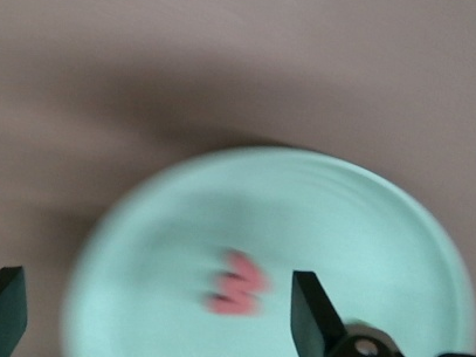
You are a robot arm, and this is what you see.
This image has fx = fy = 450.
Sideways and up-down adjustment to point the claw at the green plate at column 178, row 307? 0.4 centimeters right and 5.4 centimeters down
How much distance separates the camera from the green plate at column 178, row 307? About 24.5 centimeters
